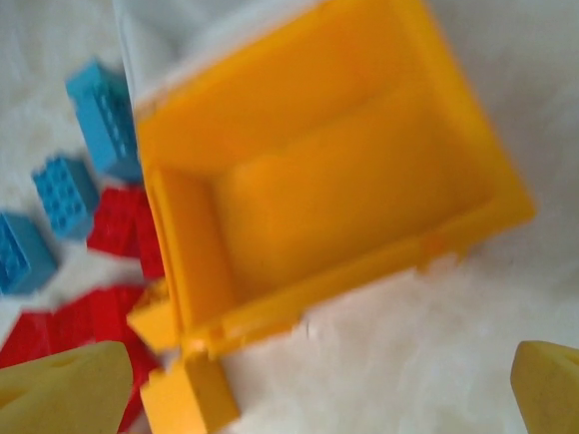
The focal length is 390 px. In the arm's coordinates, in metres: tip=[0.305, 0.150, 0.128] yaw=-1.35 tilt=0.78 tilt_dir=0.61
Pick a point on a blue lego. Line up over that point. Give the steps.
Blue lego: pixel (27, 262)
Where the gripper would land: (402, 336)
Error right in the image ≈ -0.258 m
Error up in the image ≈ 0.047 m
Image right, in the arm's axes = (cos(yaw), sin(yaw)) = (cos(-1.35), sin(-1.35)) = (0.219, -0.976)
Image up, in the arm's axes = (-sin(yaw), cos(yaw)) = (0.976, 0.219)
Move = error right · image right + error up · image up = -0.258 · (0.219, -0.976) + 0.047 · (0.976, 0.219) = (-0.011, 0.262) m
Target = tip + move = (0.305, 0.150) + (-0.011, 0.262) = (0.294, 0.412) m
Distance to move = √((-0.011)² + 0.262²) = 0.262 m
Lined up already (within 0.02 m)? 0.262 ≥ 0.02, so no
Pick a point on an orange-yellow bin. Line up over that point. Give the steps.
Orange-yellow bin: pixel (329, 159)
Where the gripper would land: (402, 336)
Error right in the image ≈ -0.037 m
Error up in the image ≈ 0.101 m
Image right, in the arm's axes = (cos(yaw), sin(yaw)) = (cos(-1.35), sin(-1.35)) = (0.219, -0.976)
Image up, in the arm's axes = (-sin(yaw), cos(yaw)) = (0.976, 0.219)
Move = error right · image right + error up · image up = -0.037 · (0.219, -0.976) + 0.101 · (0.976, 0.219) = (0.090, 0.058) m
Target = tip + move = (0.305, 0.150) + (0.090, 0.058) = (0.395, 0.208) m
Distance to move = √(0.090² + 0.058²) = 0.107 m
Lined up already (within 0.02 m)? 0.107 ≥ 0.02, so no
